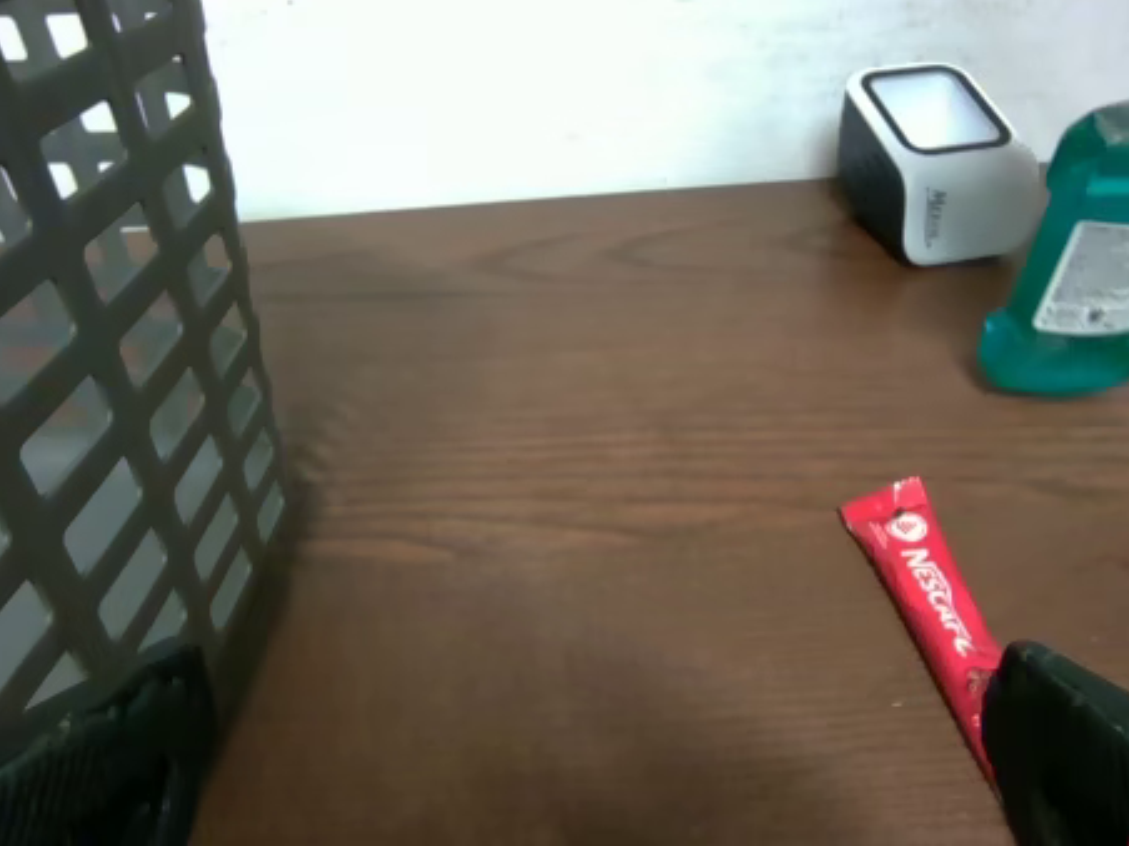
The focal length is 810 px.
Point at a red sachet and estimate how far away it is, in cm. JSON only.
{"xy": [890, 520], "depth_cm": 31.3}
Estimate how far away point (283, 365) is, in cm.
43.6
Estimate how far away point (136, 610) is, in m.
0.20
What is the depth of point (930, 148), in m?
0.46
